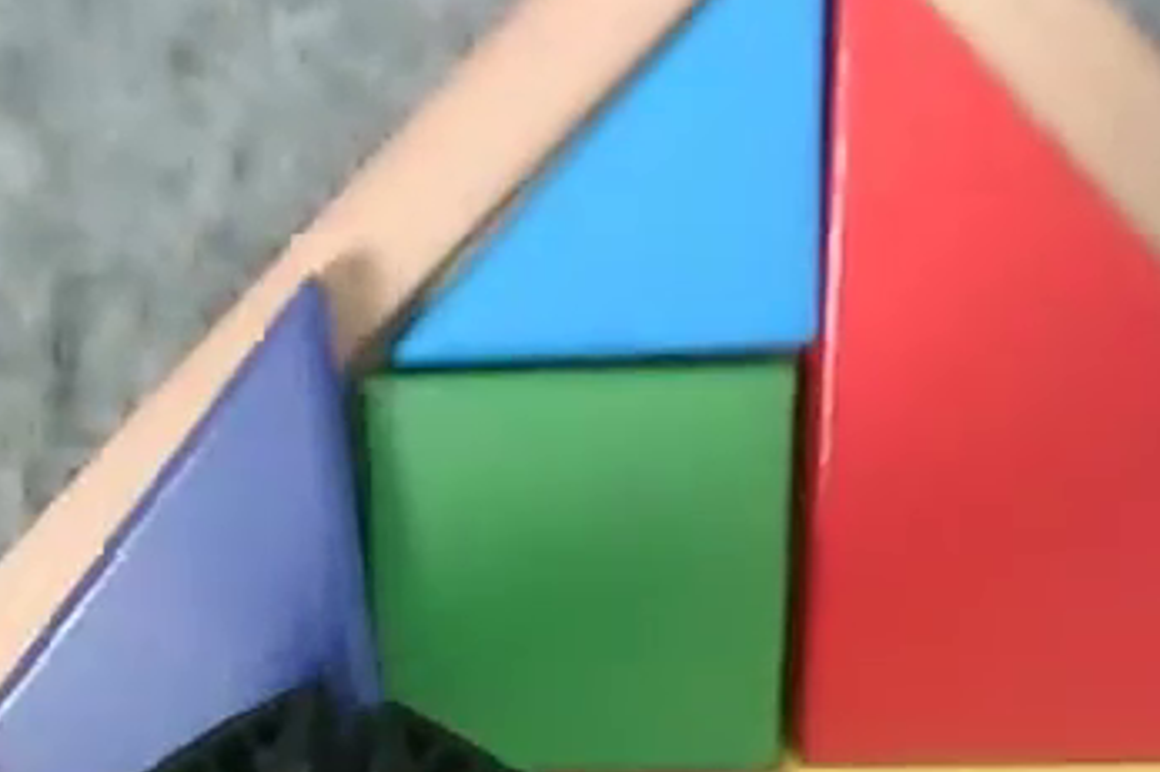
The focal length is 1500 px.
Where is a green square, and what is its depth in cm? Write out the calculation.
Location: (576, 526)
Edges: (372, 566), (783, 566)
Span in pixels = 783 - 372 = 411 px
Physical span ≈ 3.5 cm
Depth = focal length * physical span / span in pixels = 1500 * 3.5 / 411 = 12.8 cm
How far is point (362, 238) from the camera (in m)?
0.122
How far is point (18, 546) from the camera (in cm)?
12.9
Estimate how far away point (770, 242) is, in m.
0.122
